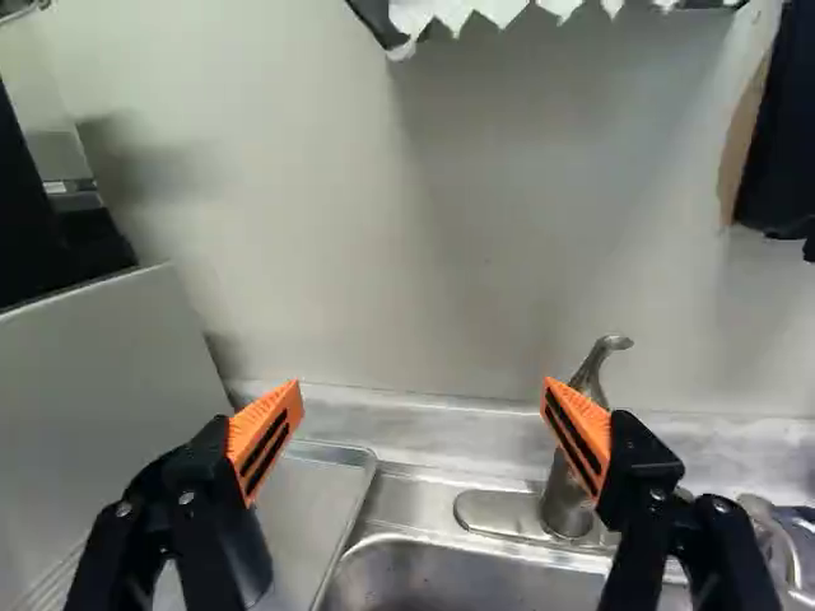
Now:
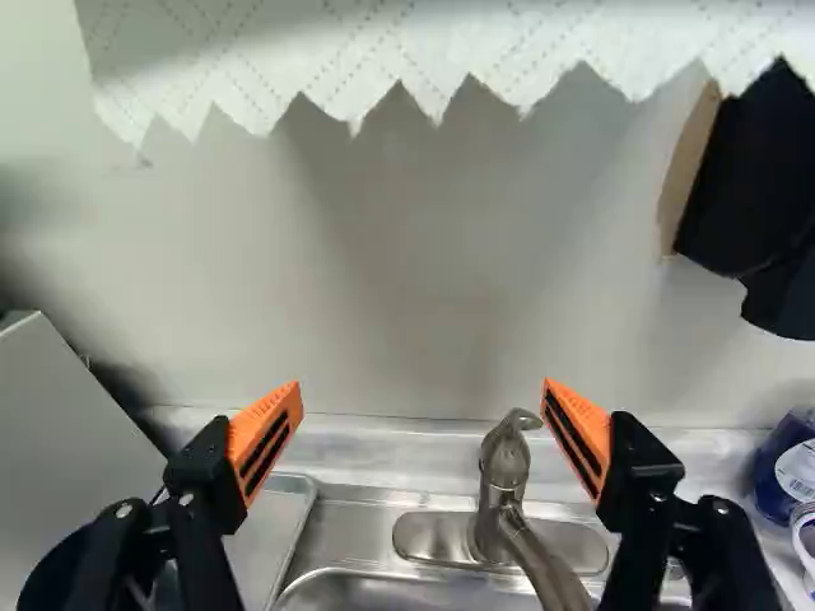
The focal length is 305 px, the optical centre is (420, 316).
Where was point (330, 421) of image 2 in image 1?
[395, 397]
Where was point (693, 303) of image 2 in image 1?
[754, 276]
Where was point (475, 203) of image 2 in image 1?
[555, 180]
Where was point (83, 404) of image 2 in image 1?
[192, 351]
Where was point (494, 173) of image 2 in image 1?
[573, 154]
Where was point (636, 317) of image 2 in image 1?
[700, 290]
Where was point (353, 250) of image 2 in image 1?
[443, 223]
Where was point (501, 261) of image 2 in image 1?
[574, 233]
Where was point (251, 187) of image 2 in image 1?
[368, 169]
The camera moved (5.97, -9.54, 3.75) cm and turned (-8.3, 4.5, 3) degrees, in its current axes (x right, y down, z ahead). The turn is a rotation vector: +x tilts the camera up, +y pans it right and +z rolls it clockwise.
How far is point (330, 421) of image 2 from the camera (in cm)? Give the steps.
Match in image 1: (395, 397)
Lens distortion: small
Corrected for the turn = (395, 397) rotated by (8.3, -4.5, -3) degrees = (375, 353)
Shift in y = 353 - 421 = -68 px
Pixels from centre = 353 - 316 = 37 px
Depth = (focal length * move down - pixels from centre * move ahead) / shift = (305 * (-9.54) - 37 * 3.75) / (-68) = (-2909.7 - 138.75) / (-68) = -3048.45 / (-68) = 44.8 cm
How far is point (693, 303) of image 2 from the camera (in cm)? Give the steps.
Match in image 1: (754, 276)
Lens distortion: too large to triangulate
Depth ~ 29.7 cm
